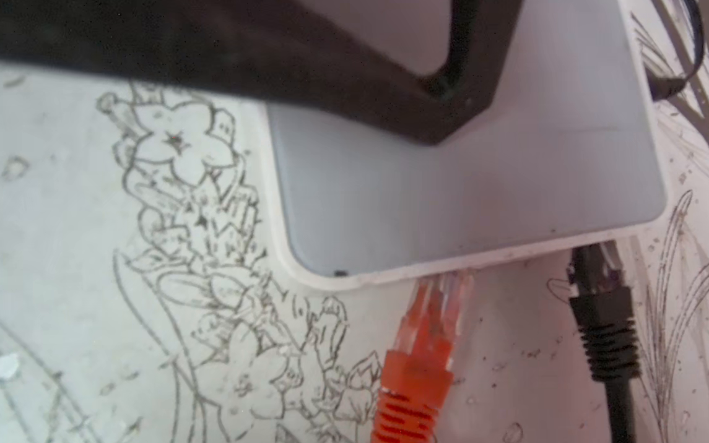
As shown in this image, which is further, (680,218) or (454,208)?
(680,218)

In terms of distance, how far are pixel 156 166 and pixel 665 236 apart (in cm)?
15.8

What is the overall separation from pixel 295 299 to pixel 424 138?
1.86 inches

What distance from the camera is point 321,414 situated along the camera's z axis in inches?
3.94

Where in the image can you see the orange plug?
(416, 369)

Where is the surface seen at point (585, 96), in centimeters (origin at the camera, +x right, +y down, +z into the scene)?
(5.8, -2.9, 10.4)

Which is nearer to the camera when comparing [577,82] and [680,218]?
[577,82]

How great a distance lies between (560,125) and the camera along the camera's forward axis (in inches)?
3.96

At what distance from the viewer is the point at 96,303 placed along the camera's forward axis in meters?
0.092

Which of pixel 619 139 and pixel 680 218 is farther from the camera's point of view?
pixel 680 218

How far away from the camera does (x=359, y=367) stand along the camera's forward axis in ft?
0.341

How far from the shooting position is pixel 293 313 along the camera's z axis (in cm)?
10.2

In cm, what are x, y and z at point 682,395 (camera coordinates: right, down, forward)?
(11.2, 5.6, 13.1)

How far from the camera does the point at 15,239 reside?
0.296 feet

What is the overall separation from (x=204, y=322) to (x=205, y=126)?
42 mm

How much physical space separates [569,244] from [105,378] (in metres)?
0.107

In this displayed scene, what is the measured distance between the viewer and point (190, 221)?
9.9 cm

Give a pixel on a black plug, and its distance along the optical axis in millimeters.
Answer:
(602,307), 99 millimeters

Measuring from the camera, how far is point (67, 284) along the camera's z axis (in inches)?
3.60
